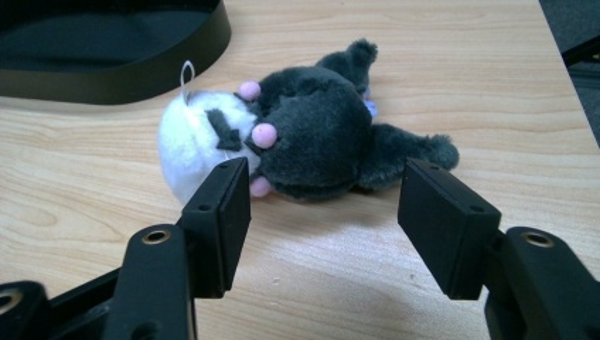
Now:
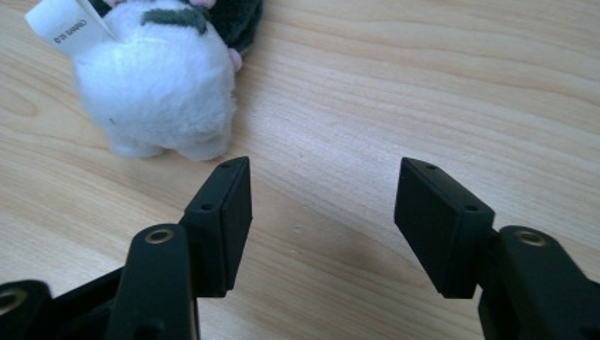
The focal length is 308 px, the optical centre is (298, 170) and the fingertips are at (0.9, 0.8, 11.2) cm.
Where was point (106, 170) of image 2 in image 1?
[108, 259]
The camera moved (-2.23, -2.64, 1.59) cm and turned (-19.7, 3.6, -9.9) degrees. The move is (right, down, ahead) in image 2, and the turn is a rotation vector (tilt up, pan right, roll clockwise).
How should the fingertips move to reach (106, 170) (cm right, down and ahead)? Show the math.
Match in image 1: (108, 259)
Lens distortion: small
With the camera's turn undone = (108, 259) rotated by (19.7, -3.6, 9.9) degrees = (81, 117)
Shift in y = 117 - 170 = -53 px
Pixels from centre = 117 - 170 = -53 px
Depth = (focal length × move down - pixels from centre × move ahead) / shift = (308 × (-2.64) - (-53) × 1.59) / (-53) = (-813.12 - (-84.27)) / (-53) = -728.85 / (-53) = 13.8 cm
Right of the camera = (x - centre x) × depth / focal length = (106 - 298) × 13.8 / 308 = -8.6 cm
Down from the camera = (y - centre y) × depth / focal length = (170 - 170) × 13.8 / 308 = 0.0 cm
From the fingertips = (right, down, depth) - fingertips = (-8.6, 0.0, 13.8) - (0.9, 0.8, 11.2) = (-9.5, -0.8, 2.6) cm
Between the fingers? no
